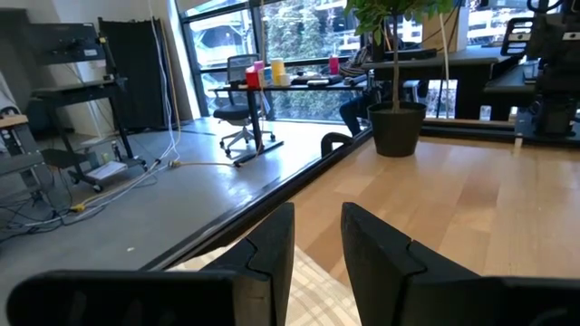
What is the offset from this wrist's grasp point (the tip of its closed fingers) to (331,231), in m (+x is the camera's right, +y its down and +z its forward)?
(0.045, 0.074, 0.305)

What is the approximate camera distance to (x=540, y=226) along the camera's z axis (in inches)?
14.52

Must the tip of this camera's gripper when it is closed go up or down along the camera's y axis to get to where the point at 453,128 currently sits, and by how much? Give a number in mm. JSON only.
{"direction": "up", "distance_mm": 110}

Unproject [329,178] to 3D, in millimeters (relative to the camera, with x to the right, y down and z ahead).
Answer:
(71, 25, 567)

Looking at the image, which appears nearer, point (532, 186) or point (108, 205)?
point (532, 186)

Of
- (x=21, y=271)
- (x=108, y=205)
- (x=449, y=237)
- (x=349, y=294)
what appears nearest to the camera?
(x=349, y=294)

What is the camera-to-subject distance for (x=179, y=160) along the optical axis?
3.154 metres

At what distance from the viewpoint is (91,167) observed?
112.28 inches

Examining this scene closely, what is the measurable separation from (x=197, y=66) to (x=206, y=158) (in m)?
2.012

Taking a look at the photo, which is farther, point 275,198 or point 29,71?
point 29,71

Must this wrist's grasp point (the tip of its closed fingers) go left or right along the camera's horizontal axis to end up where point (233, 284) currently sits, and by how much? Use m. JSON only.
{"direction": "left", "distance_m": 0.018}

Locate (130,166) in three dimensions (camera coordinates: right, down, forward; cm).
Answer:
(-157.5, 0.3, 284.1)

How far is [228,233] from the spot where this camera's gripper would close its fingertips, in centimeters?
33.3

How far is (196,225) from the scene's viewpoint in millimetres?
1948

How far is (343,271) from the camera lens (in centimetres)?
34.1

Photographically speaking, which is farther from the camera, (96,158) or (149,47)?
(149,47)

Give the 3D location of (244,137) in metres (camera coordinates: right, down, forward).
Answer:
(-0.554, -0.329, 3.369)

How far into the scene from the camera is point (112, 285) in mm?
36

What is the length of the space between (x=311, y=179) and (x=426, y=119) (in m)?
0.419

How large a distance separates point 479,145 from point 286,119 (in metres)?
3.637

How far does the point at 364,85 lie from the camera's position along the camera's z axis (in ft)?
6.395

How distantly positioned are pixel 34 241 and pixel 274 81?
2.052 metres

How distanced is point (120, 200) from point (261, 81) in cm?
154.7

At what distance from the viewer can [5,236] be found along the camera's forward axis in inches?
81.99

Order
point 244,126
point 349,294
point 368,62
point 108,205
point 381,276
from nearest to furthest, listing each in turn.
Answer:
point 381,276 < point 349,294 < point 368,62 < point 108,205 < point 244,126

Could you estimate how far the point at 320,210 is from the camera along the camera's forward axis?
1.536 feet

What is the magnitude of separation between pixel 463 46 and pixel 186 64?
4064 mm
